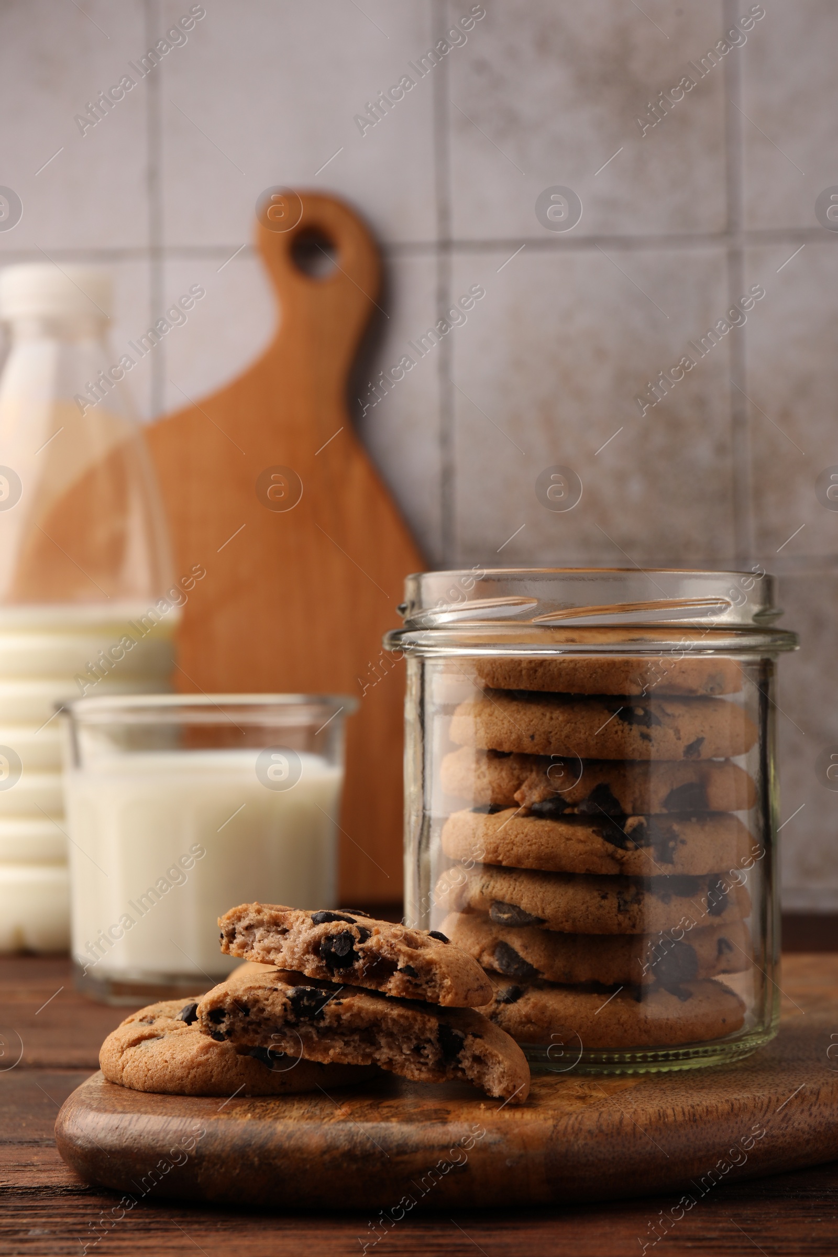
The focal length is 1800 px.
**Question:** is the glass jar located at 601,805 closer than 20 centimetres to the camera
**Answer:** No.

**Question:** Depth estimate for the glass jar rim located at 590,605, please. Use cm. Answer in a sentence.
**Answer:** The depth of the glass jar rim located at 590,605 is 40.4 centimetres.

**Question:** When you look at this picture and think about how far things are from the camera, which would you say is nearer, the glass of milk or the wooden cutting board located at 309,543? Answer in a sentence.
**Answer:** Between the wooden cutting board located at 309,543 and the glass of milk, the nearer to the camera turns out to be the glass of milk.

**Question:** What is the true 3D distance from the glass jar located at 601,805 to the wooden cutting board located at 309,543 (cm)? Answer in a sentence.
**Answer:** In the real scene, the glass jar located at 601,805 and the wooden cutting board located at 309,543 are separated by 33.1 centimetres, point to point.

